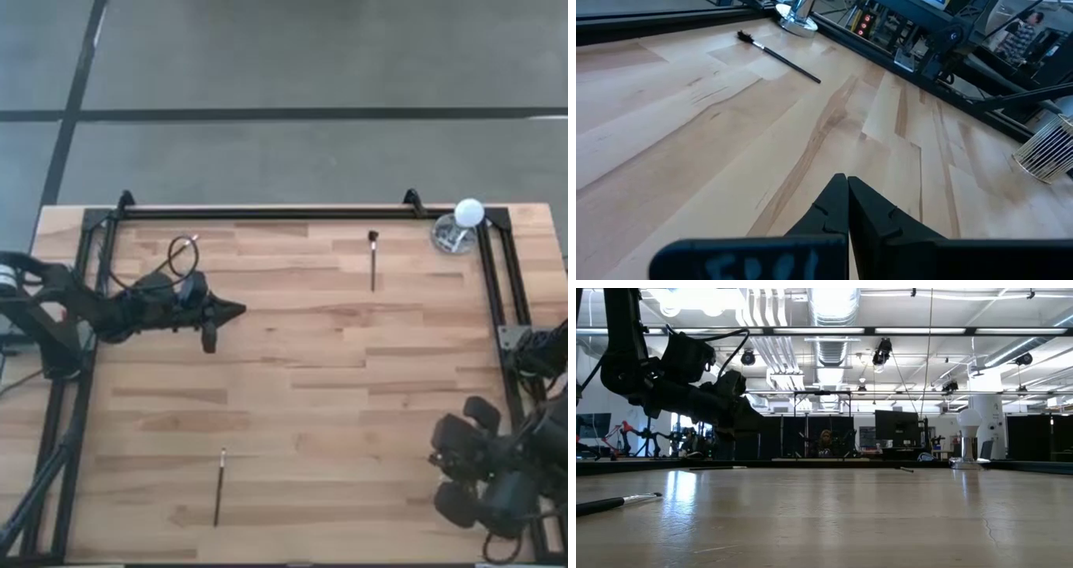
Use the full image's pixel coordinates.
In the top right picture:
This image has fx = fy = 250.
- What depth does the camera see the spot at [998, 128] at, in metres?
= 0.575
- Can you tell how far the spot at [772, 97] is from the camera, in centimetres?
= 30.1
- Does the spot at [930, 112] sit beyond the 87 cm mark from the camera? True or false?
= False
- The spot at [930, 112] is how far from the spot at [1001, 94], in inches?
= 20.1
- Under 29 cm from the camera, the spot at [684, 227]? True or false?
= True
